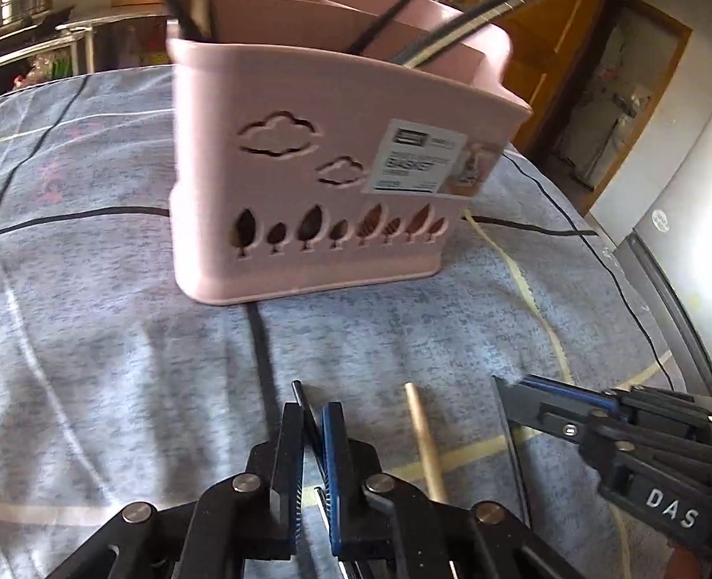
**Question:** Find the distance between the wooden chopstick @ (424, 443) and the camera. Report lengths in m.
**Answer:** Roughly 0.133m.

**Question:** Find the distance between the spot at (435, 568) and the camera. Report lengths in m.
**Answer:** Roughly 0.049m.

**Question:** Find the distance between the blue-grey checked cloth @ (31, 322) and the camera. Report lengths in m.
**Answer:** Roughly 0.107m.

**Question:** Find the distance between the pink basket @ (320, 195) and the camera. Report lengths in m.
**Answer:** Roughly 0.132m.

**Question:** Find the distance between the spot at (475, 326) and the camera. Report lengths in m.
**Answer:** Roughly 0.186m.

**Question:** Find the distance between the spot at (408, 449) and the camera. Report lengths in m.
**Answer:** Roughly 0.131m.

